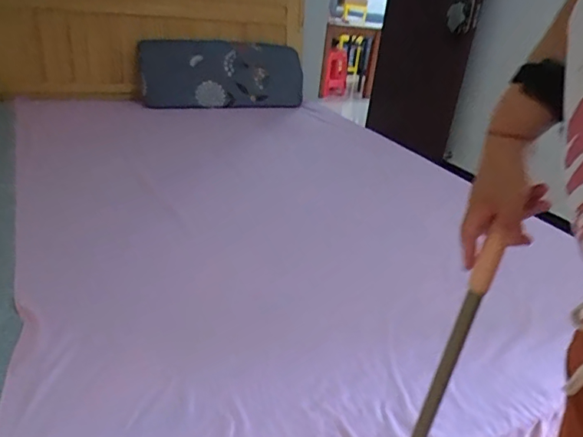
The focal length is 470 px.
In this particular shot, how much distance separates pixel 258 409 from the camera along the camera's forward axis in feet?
2.273

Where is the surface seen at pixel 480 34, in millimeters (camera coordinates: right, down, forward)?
(1027, -1002, 2548)

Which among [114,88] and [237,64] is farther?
[237,64]

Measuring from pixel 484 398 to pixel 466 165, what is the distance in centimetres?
220.0

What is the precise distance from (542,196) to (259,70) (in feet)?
5.291

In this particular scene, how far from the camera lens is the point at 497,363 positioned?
2.656ft

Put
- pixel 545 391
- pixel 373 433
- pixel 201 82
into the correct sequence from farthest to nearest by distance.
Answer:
pixel 201 82 → pixel 545 391 → pixel 373 433

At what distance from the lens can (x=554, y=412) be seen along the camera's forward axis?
733 millimetres

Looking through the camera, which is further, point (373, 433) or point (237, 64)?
point (237, 64)

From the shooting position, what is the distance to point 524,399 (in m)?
0.751

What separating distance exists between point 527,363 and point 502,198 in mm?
478

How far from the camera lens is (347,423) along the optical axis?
2.201ft

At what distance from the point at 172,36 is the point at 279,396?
1.261m

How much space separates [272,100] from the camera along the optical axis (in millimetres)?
2042

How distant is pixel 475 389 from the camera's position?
760 millimetres

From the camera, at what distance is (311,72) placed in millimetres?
2327

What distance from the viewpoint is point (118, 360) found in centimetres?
156.4

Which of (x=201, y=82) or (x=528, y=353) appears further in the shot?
(x=201, y=82)

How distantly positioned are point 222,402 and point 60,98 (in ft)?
3.990

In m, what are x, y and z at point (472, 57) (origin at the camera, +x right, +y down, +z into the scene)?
(1.005, -0.891, 2.599)

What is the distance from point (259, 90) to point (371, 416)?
5.189 feet

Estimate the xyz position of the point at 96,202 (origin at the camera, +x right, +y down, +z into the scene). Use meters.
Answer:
(-0.592, -0.050, 1.422)

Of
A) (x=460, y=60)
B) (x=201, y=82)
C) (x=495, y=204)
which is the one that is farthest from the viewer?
(x=460, y=60)
